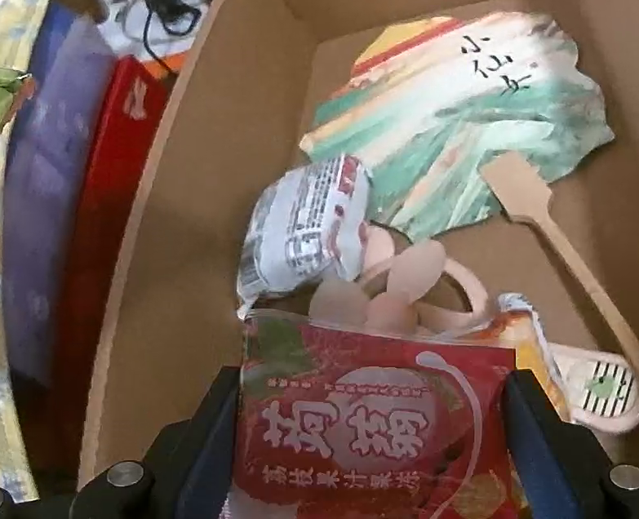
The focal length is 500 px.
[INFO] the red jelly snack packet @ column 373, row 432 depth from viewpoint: 105 mm
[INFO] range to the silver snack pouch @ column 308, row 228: 246 mm
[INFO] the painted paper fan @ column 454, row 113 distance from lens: 299 mm
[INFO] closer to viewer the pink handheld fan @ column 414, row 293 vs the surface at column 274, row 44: The pink handheld fan @ column 414, row 293
